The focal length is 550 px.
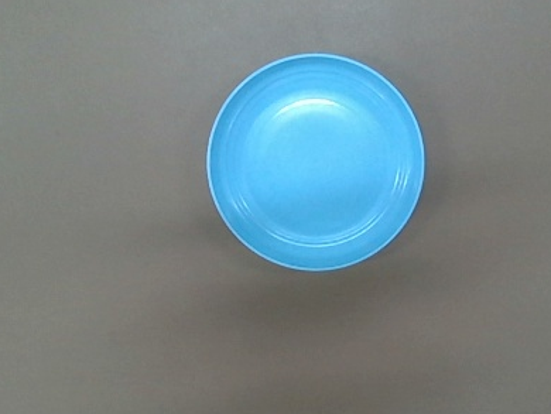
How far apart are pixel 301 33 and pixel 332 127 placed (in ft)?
0.289

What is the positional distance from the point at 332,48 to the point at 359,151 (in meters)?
0.096

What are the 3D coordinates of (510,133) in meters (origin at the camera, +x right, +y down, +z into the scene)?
(0.220, -0.068, 0.504)

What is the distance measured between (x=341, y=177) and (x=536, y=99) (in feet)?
0.630

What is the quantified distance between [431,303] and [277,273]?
0.159 meters

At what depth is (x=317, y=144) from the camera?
51.4 centimetres

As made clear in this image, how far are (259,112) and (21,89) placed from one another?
22.2 cm

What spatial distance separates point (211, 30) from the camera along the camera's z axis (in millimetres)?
503

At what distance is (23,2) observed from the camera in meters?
0.509

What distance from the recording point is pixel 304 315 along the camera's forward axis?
55.4cm

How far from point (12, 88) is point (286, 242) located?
29.3 centimetres

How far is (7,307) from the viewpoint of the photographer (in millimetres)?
574

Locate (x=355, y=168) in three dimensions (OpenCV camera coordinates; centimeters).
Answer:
(7.6, -3.5, 51.6)

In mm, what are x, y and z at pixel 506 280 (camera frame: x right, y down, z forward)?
(231, 73, 533)

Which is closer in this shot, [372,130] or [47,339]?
[372,130]

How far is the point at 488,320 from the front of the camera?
21.34 inches

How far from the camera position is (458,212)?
0.522 meters

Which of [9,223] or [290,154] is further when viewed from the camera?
[9,223]

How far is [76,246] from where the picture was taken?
0.555 metres

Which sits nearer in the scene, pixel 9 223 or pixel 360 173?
pixel 360 173

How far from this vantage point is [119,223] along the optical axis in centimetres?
54.7
